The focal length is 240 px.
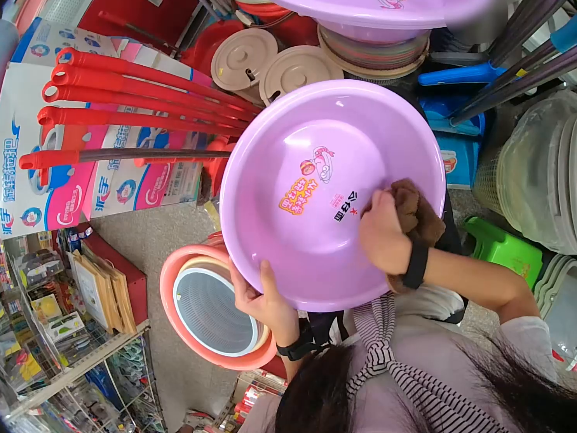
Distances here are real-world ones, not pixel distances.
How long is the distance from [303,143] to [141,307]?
1.366m

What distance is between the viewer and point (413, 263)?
257 millimetres

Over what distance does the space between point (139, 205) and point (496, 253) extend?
1.053 m

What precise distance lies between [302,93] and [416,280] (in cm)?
25.7

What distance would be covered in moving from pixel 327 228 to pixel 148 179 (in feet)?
1.787

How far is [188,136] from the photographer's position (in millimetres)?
741

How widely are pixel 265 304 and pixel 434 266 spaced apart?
0.221 metres

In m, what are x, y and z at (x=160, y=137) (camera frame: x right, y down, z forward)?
(-0.357, -0.216, 0.562)

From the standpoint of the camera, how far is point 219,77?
596mm

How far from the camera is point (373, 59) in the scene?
1.320 feet

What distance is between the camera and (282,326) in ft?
0.997

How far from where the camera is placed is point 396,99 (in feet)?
0.812

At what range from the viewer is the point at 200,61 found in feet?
2.521

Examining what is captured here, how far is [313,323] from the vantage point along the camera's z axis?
0.344 metres

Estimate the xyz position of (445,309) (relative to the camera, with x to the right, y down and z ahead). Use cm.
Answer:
(28.4, 17.1, 34.0)

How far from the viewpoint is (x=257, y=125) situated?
24.1cm

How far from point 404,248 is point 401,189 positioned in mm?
121

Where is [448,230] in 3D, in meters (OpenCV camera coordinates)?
(0.322, 0.030, 0.403)
